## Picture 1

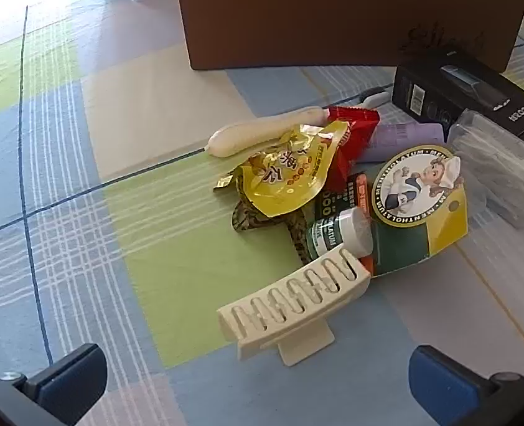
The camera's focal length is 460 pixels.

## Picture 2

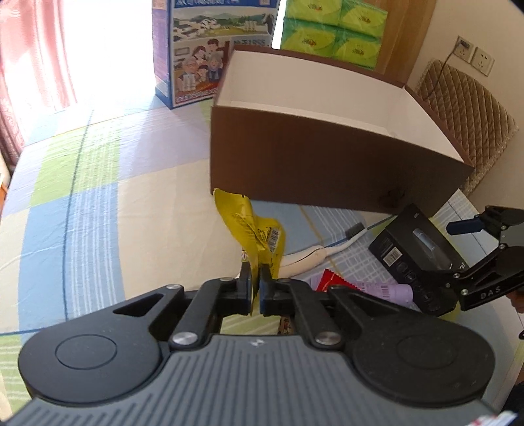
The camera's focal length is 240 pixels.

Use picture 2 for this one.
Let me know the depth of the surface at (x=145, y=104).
About 404 mm from the camera.
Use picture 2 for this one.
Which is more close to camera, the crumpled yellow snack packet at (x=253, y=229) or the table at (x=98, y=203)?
Should be the crumpled yellow snack packet.
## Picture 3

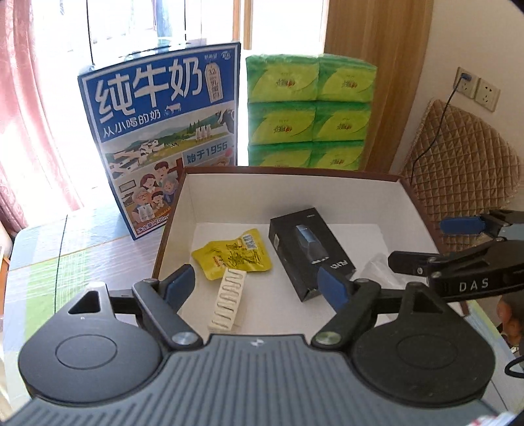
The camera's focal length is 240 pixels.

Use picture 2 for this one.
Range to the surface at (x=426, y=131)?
Roughly 331 mm.
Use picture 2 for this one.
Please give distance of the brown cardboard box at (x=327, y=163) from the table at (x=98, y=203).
Roughly 274 mm.
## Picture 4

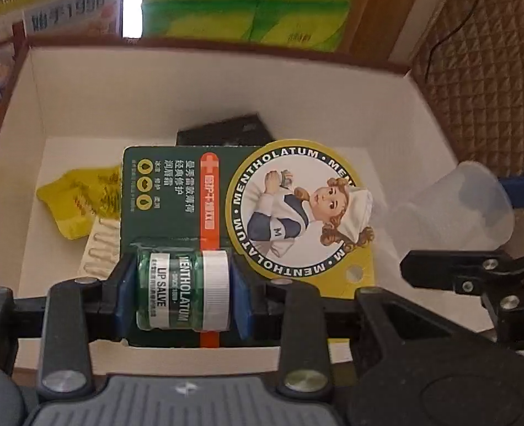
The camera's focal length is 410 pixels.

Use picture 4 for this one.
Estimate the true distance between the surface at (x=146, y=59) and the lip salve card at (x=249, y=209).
roughly 193 mm
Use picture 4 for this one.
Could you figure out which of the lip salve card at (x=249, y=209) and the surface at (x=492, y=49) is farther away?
I think the surface at (x=492, y=49).
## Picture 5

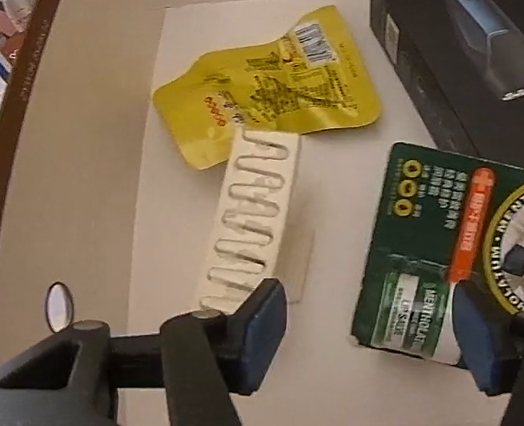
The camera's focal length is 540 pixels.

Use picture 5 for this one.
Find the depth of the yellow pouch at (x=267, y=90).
That's 261 mm.
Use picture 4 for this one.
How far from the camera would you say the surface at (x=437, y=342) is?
74 mm from the camera.
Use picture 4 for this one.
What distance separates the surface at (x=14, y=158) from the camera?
That's 253 mm.
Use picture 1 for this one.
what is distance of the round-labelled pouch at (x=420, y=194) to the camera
I'd estimate 289 mm.
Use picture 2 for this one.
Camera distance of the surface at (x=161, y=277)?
It's about 220 mm away.
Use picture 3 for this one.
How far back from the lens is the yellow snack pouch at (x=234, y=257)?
349 mm.
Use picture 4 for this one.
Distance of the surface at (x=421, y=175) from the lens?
355 mm, roughly.
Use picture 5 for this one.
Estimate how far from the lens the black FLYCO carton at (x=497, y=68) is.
214 mm from the camera.
